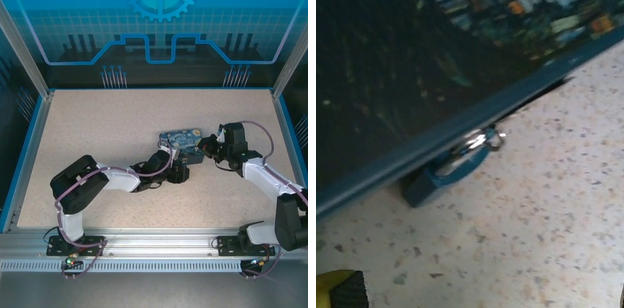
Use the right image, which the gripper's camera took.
Operator: How far is the painted box at (352, 50) from the end of the gripper fingers? Round it.
Robot: 3 inches
Operator: Along the tool's pointing axis, how far past the tip is the padlock at (451, 171)? Round it.
Robot: 1 inch
Operator: Relative to where the hand is now, is the padlock at (451, 171) left or right?
Robot: left
